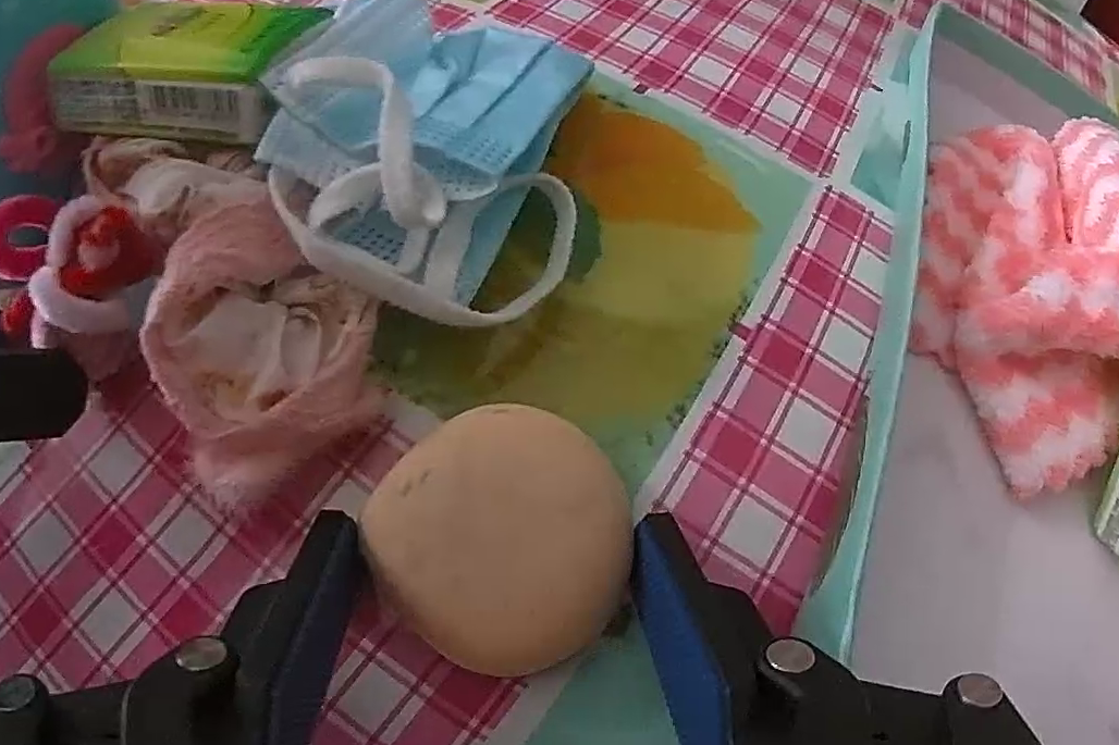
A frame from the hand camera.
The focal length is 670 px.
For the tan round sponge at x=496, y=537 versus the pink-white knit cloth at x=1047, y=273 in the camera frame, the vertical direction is down.
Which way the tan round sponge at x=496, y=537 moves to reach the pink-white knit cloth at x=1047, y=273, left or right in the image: right.
